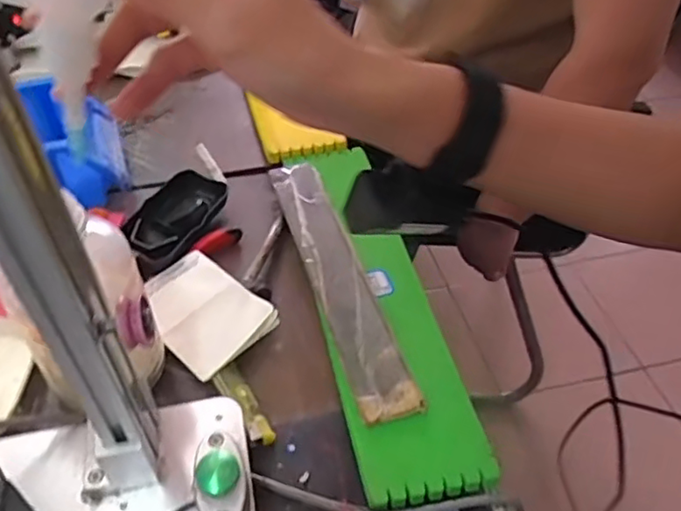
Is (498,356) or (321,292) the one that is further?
(498,356)

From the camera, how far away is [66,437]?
1.240ft

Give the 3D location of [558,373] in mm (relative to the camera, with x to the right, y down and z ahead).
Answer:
(410, 222, 1172)

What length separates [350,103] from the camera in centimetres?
27.7

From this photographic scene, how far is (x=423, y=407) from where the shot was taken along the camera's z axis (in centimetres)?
40.2

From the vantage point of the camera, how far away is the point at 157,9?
0.788 ft

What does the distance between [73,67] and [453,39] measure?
2.013ft

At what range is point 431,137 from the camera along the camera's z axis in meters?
0.299

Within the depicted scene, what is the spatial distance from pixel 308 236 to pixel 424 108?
0.792ft

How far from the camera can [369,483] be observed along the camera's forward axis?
0.370 meters

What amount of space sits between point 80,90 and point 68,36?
0.077 ft

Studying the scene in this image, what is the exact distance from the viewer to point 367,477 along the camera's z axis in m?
0.373

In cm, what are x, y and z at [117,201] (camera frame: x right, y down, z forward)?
(-20.3, -4.9, 56.7)

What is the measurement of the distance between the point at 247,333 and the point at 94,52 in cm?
23.3

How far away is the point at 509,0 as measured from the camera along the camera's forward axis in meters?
0.683

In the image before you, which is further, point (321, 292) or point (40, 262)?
point (321, 292)

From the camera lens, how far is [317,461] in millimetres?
392

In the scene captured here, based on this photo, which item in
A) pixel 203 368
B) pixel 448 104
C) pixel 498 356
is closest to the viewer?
pixel 448 104

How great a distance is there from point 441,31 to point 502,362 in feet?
2.198

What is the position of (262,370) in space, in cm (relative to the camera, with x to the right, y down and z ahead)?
(-5.6, 8.3, 44.6)

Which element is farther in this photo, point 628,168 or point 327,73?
point 628,168

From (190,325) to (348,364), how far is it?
0.122 metres

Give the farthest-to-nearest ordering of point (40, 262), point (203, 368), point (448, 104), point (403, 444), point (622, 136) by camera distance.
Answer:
point (203, 368) > point (403, 444) > point (622, 136) > point (448, 104) > point (40, 262)
